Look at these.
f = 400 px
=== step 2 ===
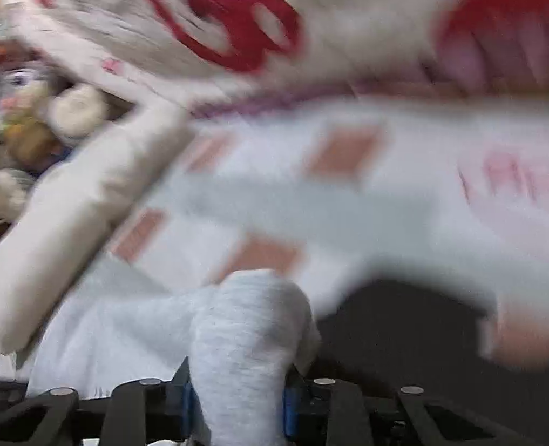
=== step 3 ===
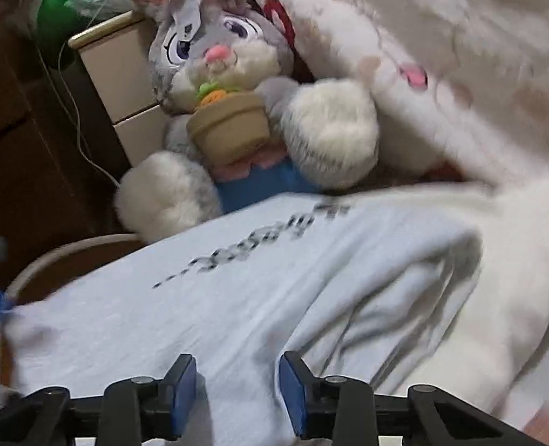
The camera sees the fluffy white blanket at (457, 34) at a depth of thirty-four centimetres.
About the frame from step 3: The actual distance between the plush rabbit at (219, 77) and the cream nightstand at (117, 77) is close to twenty-three centimetres.
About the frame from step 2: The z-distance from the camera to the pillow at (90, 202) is forty-five centimetres.
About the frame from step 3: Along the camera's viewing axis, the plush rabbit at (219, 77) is fifty centimetres out.
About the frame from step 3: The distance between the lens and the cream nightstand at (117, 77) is sixty-two centimetres.
